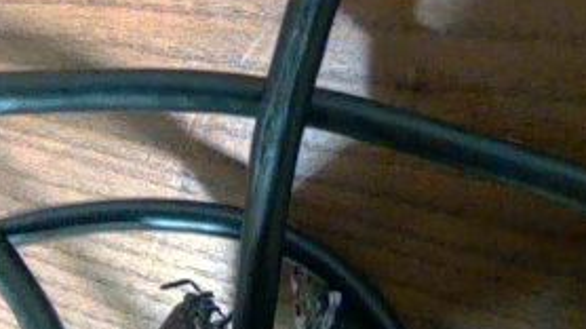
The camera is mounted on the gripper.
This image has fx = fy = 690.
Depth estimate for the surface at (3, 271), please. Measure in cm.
Around 11.6 cm
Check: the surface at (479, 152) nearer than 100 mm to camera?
Yes
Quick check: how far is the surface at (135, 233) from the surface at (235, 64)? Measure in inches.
Around 1.4 in
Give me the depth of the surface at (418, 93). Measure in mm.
Around 83 mm
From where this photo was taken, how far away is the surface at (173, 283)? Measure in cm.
Around 11.1 cm
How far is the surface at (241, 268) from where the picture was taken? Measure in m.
Around 0.085 m
